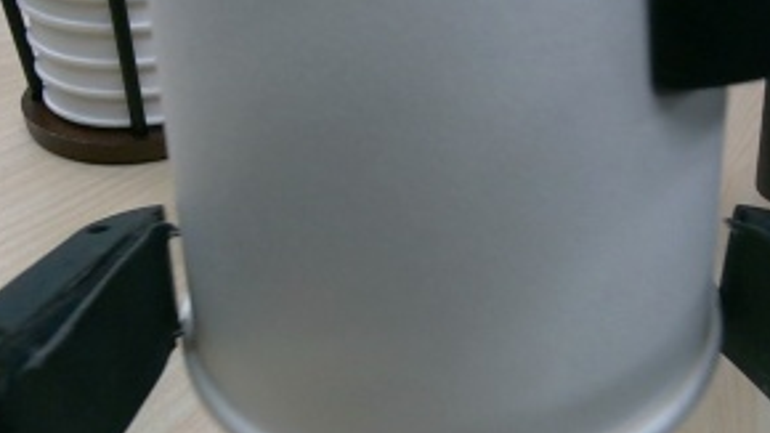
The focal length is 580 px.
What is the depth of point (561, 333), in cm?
6.2
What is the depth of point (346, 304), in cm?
6.0
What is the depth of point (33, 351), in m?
0.059
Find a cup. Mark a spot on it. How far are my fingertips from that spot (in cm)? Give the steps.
Where the fingertips would meet: at (450, 216), depth ≈ 11.2 cm
Cup: at (439, 171), depth ≈ 5.4 cm
Forward = object depth − fingertip depth = 5.4 − 11.2 = -5.8 cm
Right of the fingertips ≈ -0.7 cm
Down from the fingertips ≈ -0.8 cm
Total distance = √(forward² + right² + down²) = √((-5.8)² + (-0.7)² + (-0.8)²) = 5.9 cm
